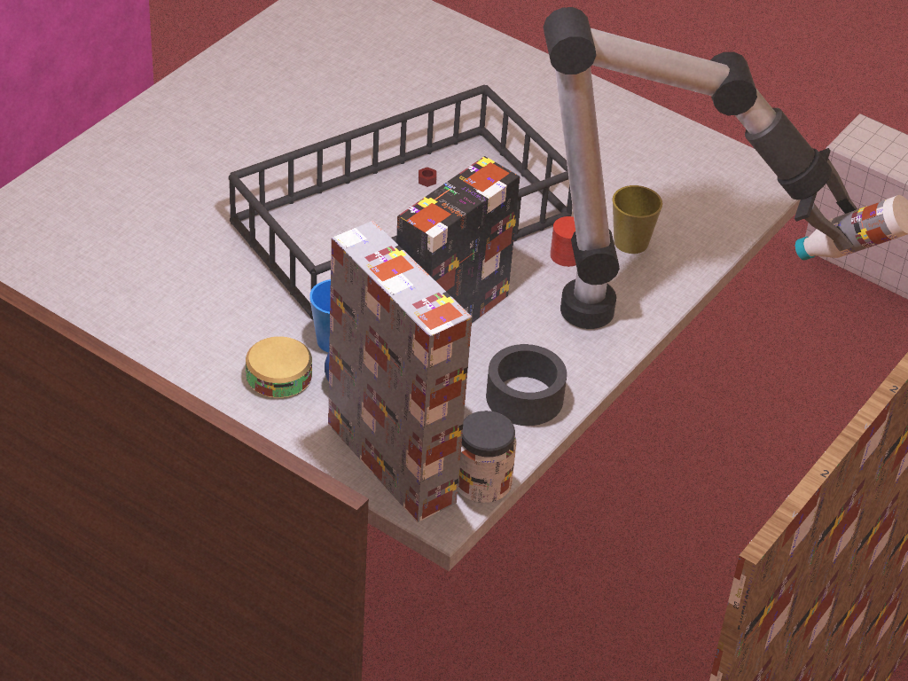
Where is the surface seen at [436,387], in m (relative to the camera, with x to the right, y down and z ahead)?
(-0.020, 0.054, 2.270)

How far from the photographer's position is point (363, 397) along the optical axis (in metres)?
2.408

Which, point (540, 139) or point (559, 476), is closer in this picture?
point (540, 139)

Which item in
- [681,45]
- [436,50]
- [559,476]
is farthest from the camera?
[681,45]

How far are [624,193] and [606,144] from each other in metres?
0.206

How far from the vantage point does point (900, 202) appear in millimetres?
2597

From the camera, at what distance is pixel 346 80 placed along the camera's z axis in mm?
3054

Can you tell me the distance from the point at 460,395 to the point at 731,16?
2.390 metres

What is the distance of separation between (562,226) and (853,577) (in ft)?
2.040

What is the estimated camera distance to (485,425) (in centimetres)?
240.7

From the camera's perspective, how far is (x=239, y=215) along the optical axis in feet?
9.158

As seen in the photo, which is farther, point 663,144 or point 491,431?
point 663,144

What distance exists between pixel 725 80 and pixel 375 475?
65.7cm

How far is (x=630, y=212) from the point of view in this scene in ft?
9.221

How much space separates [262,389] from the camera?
8.357 feet

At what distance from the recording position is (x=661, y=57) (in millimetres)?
2442

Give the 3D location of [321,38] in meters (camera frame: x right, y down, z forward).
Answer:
(-0.207, -0.472, 3.129)
